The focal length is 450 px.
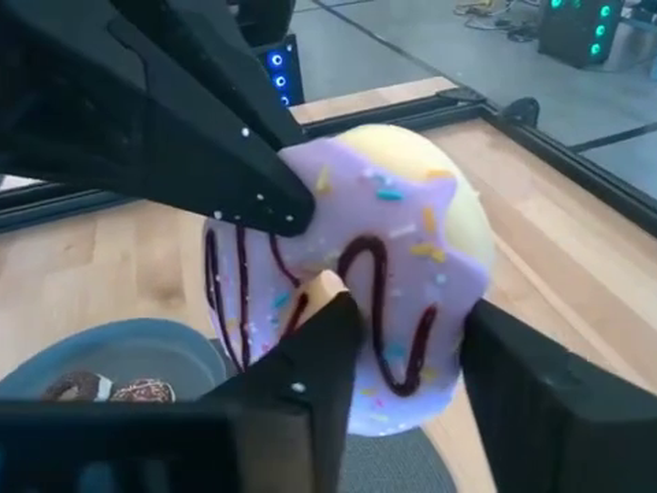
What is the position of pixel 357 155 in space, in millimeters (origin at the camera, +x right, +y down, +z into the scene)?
(7, -20, 95)

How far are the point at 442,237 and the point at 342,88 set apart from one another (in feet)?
10.744

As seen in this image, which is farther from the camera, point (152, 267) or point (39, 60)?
point (152, 267)

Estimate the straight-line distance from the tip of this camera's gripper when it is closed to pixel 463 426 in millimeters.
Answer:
251

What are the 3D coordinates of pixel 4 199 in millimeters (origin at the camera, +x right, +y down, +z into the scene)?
(-410, -60, 600)

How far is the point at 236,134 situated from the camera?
9.0cm

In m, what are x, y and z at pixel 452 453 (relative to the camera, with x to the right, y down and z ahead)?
(0.087, 0.145, 0.303)

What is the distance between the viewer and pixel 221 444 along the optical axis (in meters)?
0.034

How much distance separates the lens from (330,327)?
8.4 cm

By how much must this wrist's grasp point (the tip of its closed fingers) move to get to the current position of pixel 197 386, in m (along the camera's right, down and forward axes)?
(-0.124, 0.094, 0.257)

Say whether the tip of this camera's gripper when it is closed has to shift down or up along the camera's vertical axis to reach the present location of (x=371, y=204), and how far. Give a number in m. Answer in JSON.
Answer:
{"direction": "up", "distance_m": 0.027}

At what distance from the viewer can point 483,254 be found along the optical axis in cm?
9.3

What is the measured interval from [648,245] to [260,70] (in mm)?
487

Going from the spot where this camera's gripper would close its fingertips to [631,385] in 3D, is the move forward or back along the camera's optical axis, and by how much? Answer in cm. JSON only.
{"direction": "back", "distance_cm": 4.6}

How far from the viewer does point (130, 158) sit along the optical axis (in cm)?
9.7

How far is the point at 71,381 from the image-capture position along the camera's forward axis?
364 millimetres

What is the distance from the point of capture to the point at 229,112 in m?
0.091

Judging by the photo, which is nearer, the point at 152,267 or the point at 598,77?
the point at 152,267

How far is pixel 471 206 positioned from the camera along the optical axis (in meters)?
0.094

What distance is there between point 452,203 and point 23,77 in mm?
88

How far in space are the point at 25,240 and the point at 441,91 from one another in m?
0.648

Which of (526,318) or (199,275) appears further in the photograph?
(199,275)

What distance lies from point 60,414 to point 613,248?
0.517 m

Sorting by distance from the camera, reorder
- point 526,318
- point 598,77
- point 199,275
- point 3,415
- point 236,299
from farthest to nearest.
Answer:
point 598,77 > point 199,275 > point 526,318 > point 236,299 > point 3,415

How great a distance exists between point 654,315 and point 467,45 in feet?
14.406

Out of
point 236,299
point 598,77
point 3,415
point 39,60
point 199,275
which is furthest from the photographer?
point 598,77

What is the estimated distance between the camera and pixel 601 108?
2.904m
